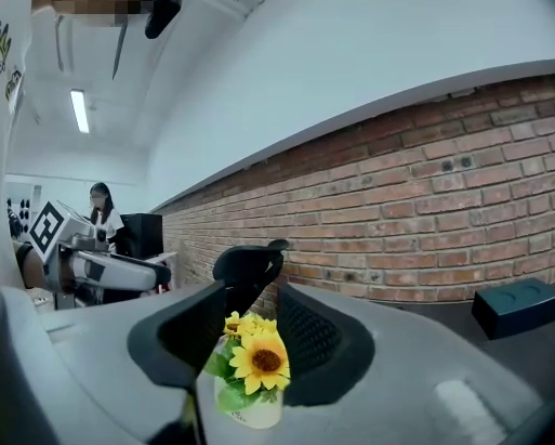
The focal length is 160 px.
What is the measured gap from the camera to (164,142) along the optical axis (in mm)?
1851

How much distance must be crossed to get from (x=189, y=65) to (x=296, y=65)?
1843 millimetres

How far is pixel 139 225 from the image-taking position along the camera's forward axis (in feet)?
4.123

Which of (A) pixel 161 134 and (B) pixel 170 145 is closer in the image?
(B) pixel 170 145

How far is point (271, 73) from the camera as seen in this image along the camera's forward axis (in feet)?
2.064

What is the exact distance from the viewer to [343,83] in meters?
0.443

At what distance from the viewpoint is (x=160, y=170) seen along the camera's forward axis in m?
1.933

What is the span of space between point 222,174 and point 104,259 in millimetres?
966

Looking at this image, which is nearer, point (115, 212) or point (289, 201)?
point (289, 201)

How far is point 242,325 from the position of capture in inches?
8.77

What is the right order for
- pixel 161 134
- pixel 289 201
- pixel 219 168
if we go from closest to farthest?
1. pixel 289 201
2. pixel 219 168
3. pixel 161 134

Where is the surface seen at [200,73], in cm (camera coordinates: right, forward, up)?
(-74.1, 115.5, 153.0)

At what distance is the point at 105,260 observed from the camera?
10.7cm

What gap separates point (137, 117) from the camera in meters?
1.851

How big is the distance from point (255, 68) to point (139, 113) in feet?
8.511

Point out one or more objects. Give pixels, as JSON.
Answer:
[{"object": "flower", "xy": [259, 362]}]

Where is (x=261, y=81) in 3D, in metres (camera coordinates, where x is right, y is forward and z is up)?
(-0.061, 0.672, 0.729)

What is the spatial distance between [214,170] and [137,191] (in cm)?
338.0
